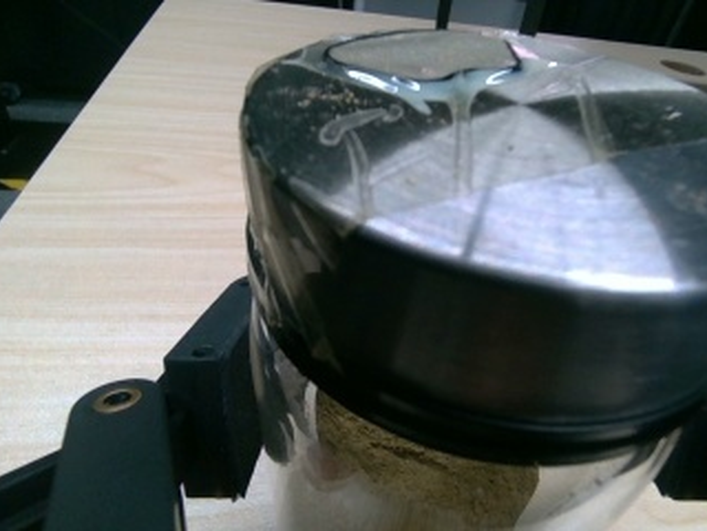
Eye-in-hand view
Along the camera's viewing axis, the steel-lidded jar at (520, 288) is 4 centimetres out.
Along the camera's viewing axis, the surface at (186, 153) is 29 centimetres out.
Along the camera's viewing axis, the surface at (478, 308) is 5 centimetres out.
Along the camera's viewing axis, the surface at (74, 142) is 29 centimetres out.
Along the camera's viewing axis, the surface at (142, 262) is 23 centimetres out.
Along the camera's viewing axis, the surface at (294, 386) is 6 centimetres out.
